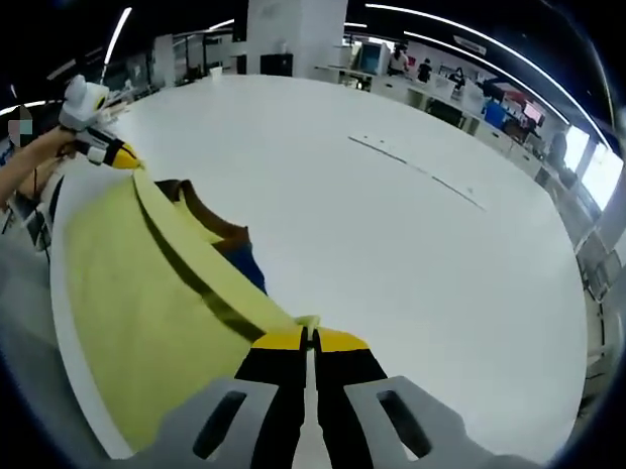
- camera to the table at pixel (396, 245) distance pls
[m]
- 0.212 metres
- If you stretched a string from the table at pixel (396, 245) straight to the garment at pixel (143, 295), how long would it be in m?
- 0.252 metres
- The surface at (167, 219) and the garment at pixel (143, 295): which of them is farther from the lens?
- the surface at (167, 219)
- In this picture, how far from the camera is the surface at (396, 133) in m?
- 0.442 metres
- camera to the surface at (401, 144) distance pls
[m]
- 0.396 metres
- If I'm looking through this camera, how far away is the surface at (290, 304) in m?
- 0.162 metres
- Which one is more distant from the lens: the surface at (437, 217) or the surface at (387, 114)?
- the surface at (387, 114)
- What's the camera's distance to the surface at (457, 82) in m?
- 3.277 metres
